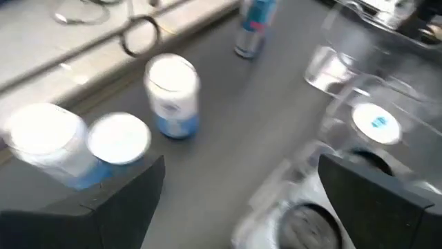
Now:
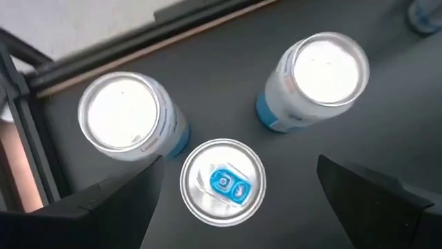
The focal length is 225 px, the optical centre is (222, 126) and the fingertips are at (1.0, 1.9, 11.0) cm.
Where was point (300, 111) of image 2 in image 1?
[170, 99]
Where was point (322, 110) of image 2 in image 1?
[183, 92]
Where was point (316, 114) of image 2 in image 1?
[181, 96]
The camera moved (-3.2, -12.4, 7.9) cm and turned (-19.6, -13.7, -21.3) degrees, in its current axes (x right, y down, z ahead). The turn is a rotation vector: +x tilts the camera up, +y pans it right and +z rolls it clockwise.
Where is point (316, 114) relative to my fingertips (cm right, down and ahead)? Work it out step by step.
In image 1: (181, 96)
Lens distortion: small
Corrected for the turn = (181, 96) rotated by (19.6, 13.7, 21.3) degrees = (264, 8)
Shift in y = 8 - 114 = -106 px
Pixels from centre = 8 - 126 = -118 px
Depth = (focal length * move down - pixels from centre * move ahead) / shift = (225 * (-12.4) - (-118) * 7.9) / (-106) = (-2790 - (-932.2)) / (-106) = -1857.8 / (-106) = 17.5 cm
Right of the camera = (x - centre x) * depth / focal length = (316 - 222) * 17.5 / 225 = 7.3 cm
Down from the camera = (y - centre y) * depth / focal length = (114 - 126) * 17.5 / 225 = -0.9 cm
Offset = (right, down, depth) - fingertips = (7.3, -0.9, 17.5) - (1.0, 1.9, 11.0) = (6.3, -2.8, 6.5) cm
Between the fingers? no
